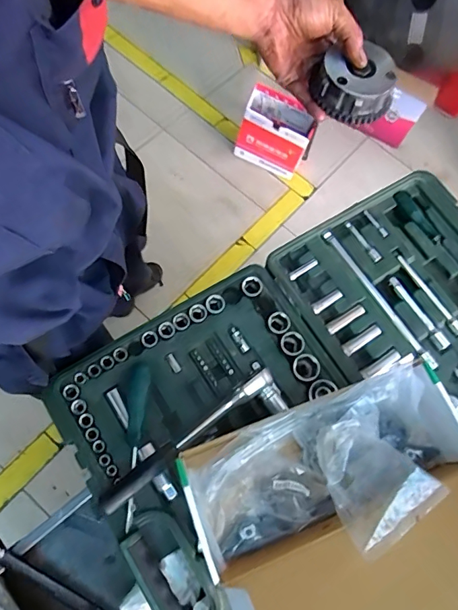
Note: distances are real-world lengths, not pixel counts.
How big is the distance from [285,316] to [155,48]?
1431 mm

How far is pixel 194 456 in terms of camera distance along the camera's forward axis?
50.3 centimetres

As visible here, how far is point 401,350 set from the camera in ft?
2.015

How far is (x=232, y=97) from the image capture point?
170.6 cm

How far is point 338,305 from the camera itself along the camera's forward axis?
25.04 inches

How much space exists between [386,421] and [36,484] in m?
1.100

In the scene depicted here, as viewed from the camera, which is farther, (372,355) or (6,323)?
(372,355)

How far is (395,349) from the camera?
0.611 m

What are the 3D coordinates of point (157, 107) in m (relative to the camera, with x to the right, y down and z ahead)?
(-0.258, -0.717, 1.635)

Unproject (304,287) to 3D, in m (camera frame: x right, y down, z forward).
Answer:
(0.109, -0.025, 0.647)

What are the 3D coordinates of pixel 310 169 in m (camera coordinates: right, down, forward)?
(0.307, -0.514, 1.707)

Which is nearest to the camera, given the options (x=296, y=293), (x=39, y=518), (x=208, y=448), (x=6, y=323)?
(x=6, y=323)

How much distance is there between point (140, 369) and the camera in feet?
1.807

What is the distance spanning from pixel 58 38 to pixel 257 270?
0.381 metres

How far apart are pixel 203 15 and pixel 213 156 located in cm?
125.1

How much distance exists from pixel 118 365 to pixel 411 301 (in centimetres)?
41.7

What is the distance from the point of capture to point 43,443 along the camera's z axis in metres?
1.335

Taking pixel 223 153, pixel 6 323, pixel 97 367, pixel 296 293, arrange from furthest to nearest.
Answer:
pixel 223 153
pixel 296 293
pixel 97 367
pixel 6 323

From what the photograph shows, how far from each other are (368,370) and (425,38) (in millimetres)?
1219

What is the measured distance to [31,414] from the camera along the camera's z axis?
1.362 meters

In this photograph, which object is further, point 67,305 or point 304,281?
point 304,281

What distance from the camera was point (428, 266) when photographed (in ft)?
2.216

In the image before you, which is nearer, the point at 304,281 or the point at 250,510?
the point at 250,510
